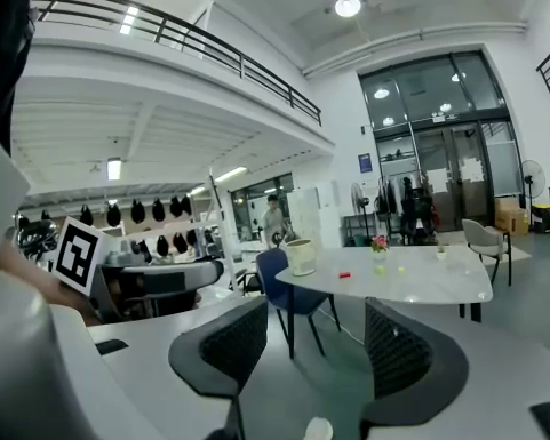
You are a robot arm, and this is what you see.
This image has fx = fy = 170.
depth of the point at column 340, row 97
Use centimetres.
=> It's roughly 374.4cm from the lens.
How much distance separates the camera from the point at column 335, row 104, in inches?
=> Estimated at 152.0in.
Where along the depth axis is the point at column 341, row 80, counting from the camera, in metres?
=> It's roughly 3.632m from the lens.
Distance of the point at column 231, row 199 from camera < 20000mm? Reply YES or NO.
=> YES
